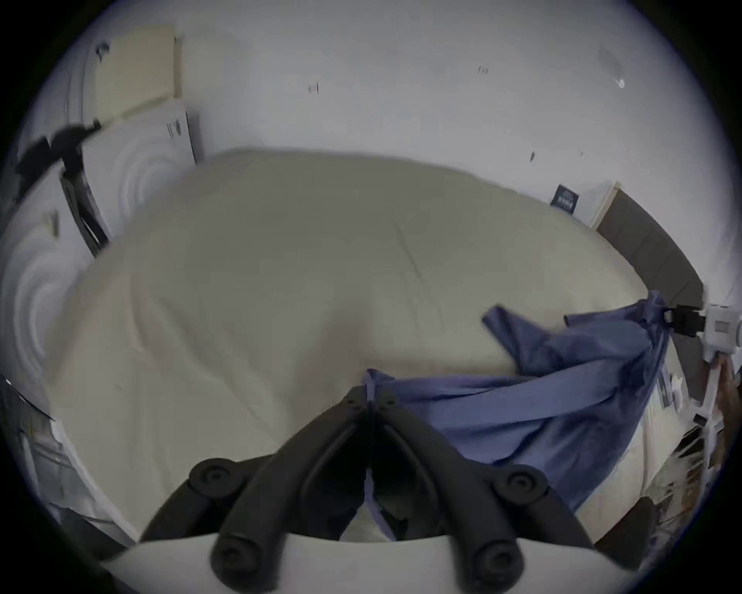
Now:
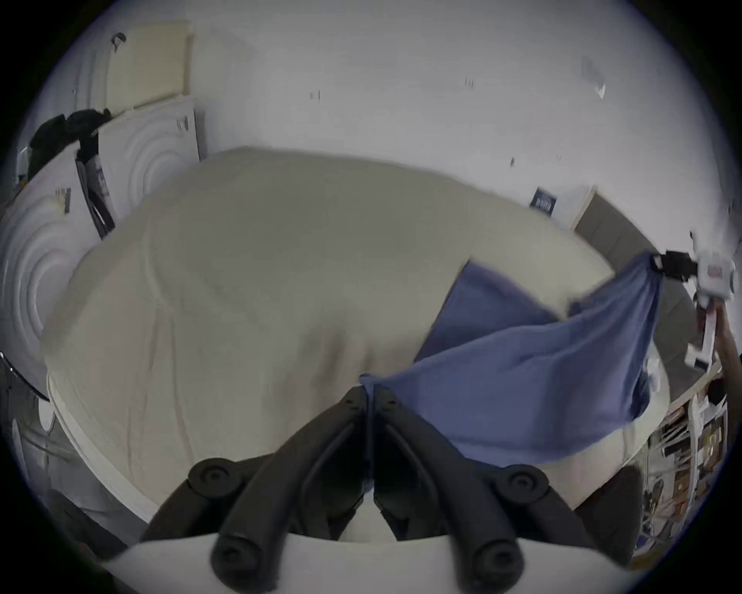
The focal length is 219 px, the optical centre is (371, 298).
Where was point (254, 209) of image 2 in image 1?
[240, 223]
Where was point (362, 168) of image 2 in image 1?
[368, 167]
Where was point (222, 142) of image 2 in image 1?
[218, 144]
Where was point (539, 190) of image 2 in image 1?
[561, 187]
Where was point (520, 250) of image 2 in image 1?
[548, 261]
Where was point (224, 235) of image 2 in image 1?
[204, 259]
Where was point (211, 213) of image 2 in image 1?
[195, 230]
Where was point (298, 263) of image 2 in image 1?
[283, 297]
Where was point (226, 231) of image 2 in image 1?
[207, 253]
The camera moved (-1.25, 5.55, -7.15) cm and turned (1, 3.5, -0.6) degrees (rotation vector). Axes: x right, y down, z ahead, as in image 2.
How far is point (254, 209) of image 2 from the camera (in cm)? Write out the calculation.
In image 1: (240, 223)
Lens distortion: too large to triangulate
Depth ≈ 40.9 cm
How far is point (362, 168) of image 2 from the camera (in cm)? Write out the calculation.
In image 1: (368, 167)
Lens distortion: too large to triangulate
Depth ≈ 72.1 cm
